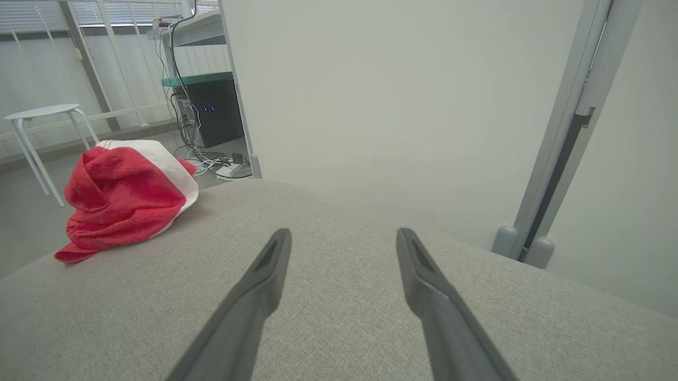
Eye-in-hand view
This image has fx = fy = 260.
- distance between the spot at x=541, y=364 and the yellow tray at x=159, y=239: No yellow tray visible.
